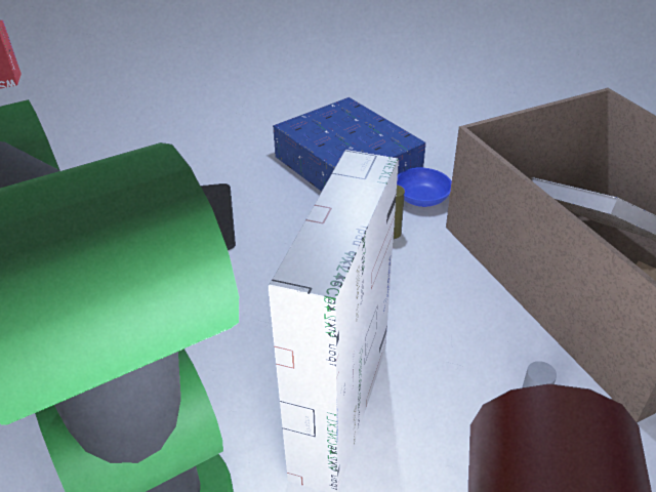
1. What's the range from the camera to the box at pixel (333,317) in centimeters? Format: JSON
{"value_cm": 48.0}
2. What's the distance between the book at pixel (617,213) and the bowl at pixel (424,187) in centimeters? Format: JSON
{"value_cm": 34.4}
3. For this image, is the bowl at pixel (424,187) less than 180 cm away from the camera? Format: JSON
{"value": true}
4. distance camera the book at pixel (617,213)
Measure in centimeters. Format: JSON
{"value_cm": 74.8}
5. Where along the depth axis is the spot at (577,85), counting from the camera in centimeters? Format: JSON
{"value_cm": 130.7}
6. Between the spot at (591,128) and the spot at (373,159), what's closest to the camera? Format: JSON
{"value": "spot at (373,159)"}
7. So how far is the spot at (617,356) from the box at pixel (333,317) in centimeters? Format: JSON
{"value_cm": 38.2}
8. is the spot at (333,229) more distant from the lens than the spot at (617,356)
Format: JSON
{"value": false}
